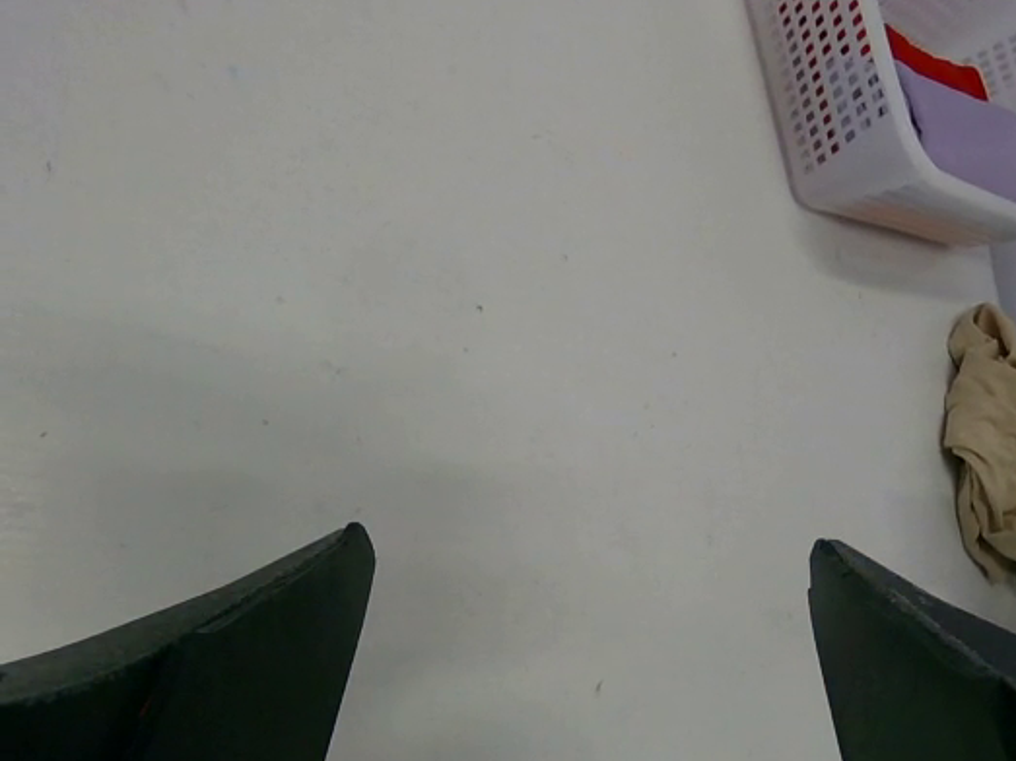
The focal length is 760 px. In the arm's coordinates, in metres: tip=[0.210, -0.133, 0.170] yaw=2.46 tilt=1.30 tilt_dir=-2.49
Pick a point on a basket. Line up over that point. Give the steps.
Basket: at (857, 160)
Going straight down, the gripper lands at: (294, 620)
Error right in the picture ≈ 0.280 m
Error up in the picture ≈ 0.312 m
Picture right, in the arm's axes = (cos(yaw), sin(yaw)) = (cos(2.46), sin(2.46)) = (-0.777, 0.630)
Picture up, in the arm's axes = (-sin(yaw), cos(yaw)) = (-0.630, -0.777)
Move = error right × picture right + error up × picture up = 0.280 × (-0.777, 0.630) + 0.312 × (-0.630, -0.777) = (-0.414, -0.066) m
Goal = tip + move = (0.210, -0.133) + (-0.414, -0.066) = (-0.204, -0.199) m
Distance to move = √((-0.414)² + (-0.066)²) = 0.419 m
Lined up already (within 0.02 m)? 0.419 ≥ 0.02, so no
